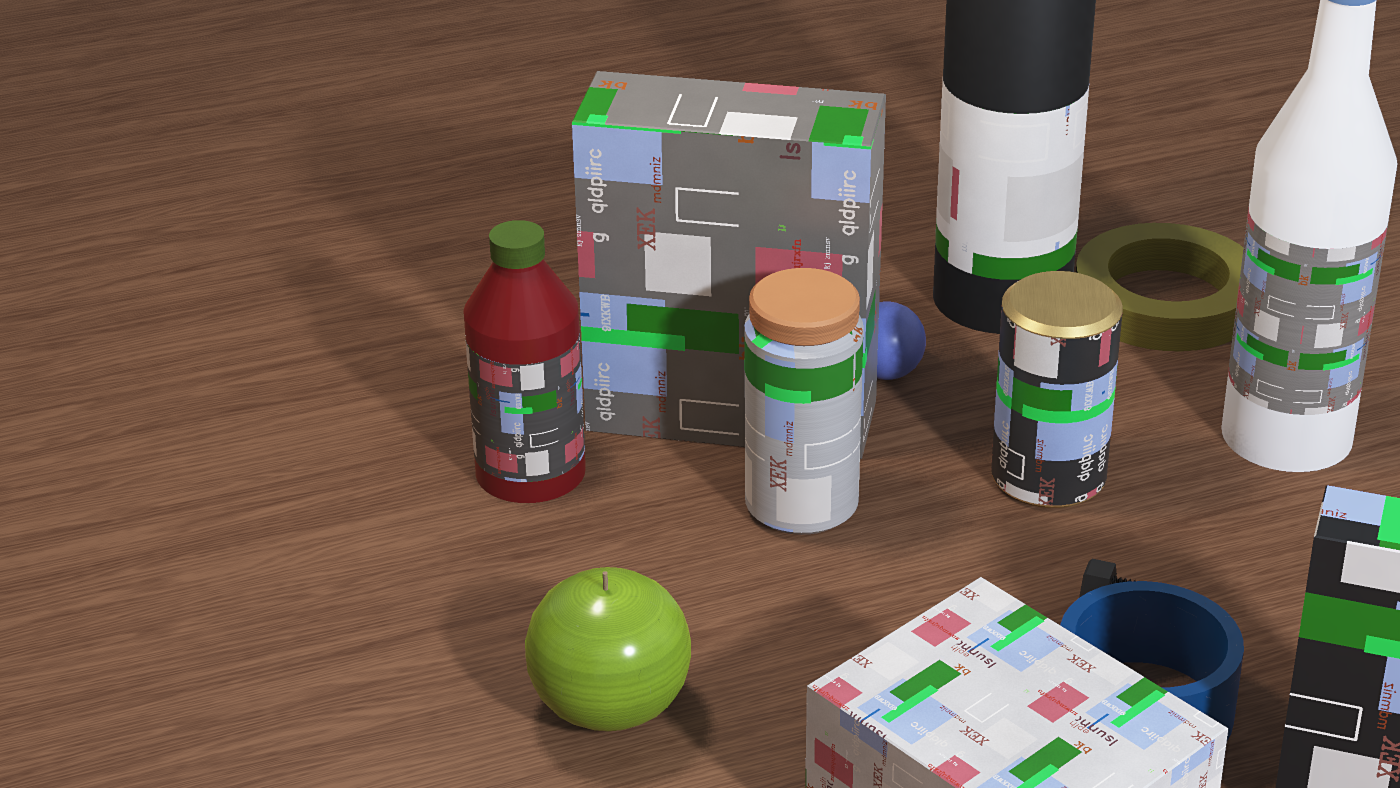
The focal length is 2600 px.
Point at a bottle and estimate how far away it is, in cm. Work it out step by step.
Location: (524, 372)
Edge pixels: (516, 220), (530, 502)
Size in the image = √((530 - 516)² + (502 - 220)²) = 282 px
Physical size ≈ 16.6 cm
Depth = focal length · physical size / size in the image = 2600 · 16.6 / 282 = 153.0 cm
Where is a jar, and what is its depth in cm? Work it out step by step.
Location: (803, 400)
Edge pixels: (804, 268), (804, 534)
Size in the image = 534 - 268 = 266 px
Physical size ≈ 15.0 cm
Depth = focal length · physical size / size in the image = 2600 · 15.0 / 266 = 146.6 cm
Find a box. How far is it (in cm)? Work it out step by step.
Location: (709, 234)
Edge pixels: (718, 443), (730, 82)
Size in the image = √((730 - 718)² + (443 - 82)²) = 361 px
Physical size ≈ 21.6 cm
Depth = focal length · physical size / size in the image = 2600 · 21.6 / 361 = 155.6 cm
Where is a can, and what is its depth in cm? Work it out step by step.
Location: (1055, 388)
Edge pixels: (1045, 507), (1065, 271)
Size in the image = √((1065 - 1045)² + (507 - 271)²) = 237 px
Physical size ≈ 13.4 cm
Depth = focal length · physical size / size in the image = 2600 · 13.4 / 237 = 147.0 cm
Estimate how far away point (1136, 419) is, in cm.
154.5
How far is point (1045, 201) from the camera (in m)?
1.57
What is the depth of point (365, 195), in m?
1.78
